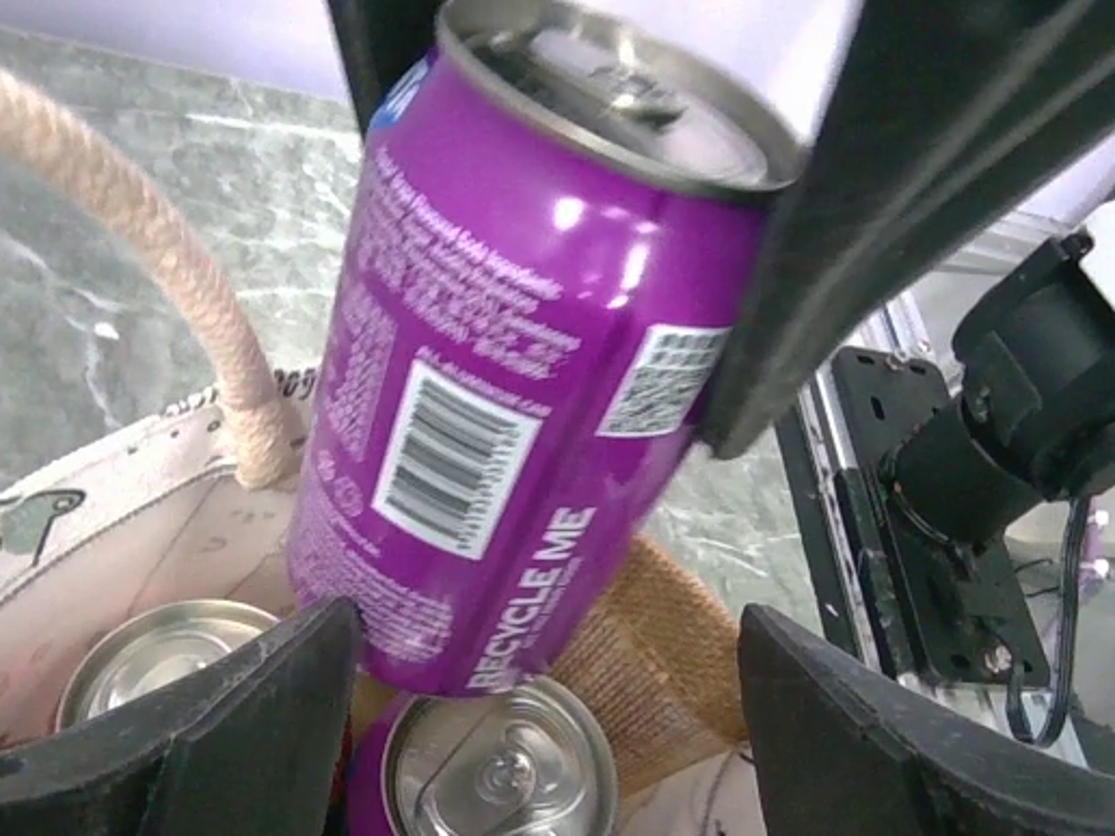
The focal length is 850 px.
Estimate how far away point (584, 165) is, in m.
0.10
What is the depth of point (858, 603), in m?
0.41
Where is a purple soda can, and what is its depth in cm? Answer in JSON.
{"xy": [571, 182], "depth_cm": 9.6}
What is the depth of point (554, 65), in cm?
11.1
